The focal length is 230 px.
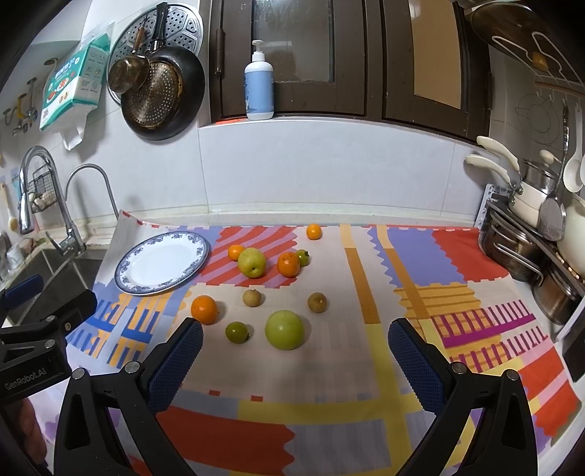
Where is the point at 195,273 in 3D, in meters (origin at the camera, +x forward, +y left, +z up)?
(0.387, 0.185, -0.040)

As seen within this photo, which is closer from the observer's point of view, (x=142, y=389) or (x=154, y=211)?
(x=142, y=389)

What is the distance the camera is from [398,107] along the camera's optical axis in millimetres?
413

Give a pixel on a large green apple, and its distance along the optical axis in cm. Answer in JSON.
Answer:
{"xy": [284, 329], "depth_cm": 25.1}

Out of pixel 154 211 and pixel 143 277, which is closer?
pixel 143 277

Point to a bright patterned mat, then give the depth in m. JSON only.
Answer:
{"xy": [365, 366], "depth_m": 0.239}

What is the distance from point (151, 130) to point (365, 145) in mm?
463

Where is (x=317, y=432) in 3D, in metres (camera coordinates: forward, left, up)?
(0.174, -0.022, -0.182)

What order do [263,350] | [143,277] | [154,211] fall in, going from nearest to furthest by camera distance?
[263,350] → [143,277] → [154,211]

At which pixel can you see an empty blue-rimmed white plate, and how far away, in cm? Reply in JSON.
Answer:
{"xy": [126, 282], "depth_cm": 34.4}

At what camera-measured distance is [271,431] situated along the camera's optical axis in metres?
0.175

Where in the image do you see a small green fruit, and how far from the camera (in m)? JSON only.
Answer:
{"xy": [237, 331], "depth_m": 0.262}

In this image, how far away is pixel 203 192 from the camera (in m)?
0.486

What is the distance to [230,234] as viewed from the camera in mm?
500

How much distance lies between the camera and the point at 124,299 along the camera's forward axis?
12.55 inches

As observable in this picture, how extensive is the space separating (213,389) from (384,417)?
0.194 m

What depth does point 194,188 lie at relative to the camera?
47.9 centimetres

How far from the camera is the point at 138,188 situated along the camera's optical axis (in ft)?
1.548

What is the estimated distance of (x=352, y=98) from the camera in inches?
16.35

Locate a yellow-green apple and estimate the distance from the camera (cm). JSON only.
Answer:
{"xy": [252, 262], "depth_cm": 35.7}

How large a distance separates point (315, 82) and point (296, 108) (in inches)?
3.15

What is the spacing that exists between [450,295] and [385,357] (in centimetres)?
19.0
